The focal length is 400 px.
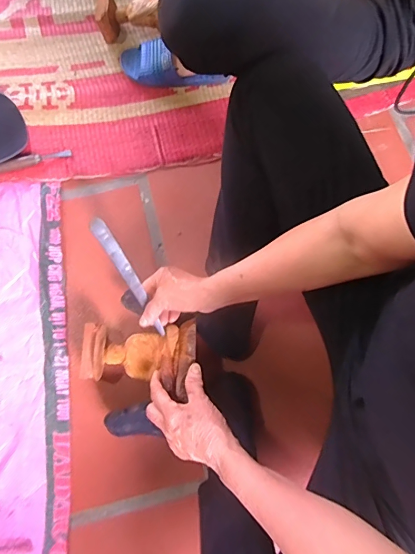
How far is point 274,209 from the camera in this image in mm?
501

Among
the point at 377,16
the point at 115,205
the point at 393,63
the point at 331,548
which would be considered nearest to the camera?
the point at 331,548

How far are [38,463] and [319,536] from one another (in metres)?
0.423

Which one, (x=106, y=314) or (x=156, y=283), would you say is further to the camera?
(x=106, y=314)

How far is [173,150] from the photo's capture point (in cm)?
73.9

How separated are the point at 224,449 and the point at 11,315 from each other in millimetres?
404

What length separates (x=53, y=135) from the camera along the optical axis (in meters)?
0.732

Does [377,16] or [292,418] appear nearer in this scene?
[377,16]

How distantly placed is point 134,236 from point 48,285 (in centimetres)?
16.9

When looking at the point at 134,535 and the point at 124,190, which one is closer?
the point at 134,535

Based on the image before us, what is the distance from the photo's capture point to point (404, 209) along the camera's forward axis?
0.298 meters

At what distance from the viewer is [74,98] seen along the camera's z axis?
2.432ft

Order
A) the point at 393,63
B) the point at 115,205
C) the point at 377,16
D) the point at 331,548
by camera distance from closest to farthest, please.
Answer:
the point at 331,548
the point at 377,16
the point at 393,63
the point at 115,205

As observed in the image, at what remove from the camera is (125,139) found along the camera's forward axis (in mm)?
739

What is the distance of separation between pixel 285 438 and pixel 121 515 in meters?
0.268

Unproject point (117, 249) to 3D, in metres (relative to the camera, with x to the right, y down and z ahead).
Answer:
(-0.129, -0.042, 0.563)

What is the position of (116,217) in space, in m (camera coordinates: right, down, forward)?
(-0.169, -0.113, 0.722)

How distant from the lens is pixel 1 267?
2.230 feet

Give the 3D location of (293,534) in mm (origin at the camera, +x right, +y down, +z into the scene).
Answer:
(79, 241, 440)

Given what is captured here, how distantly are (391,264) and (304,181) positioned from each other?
0.145 m

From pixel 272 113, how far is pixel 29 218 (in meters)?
0.477

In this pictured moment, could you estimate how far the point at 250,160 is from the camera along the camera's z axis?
1.593ft

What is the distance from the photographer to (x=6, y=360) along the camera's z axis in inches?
26.25
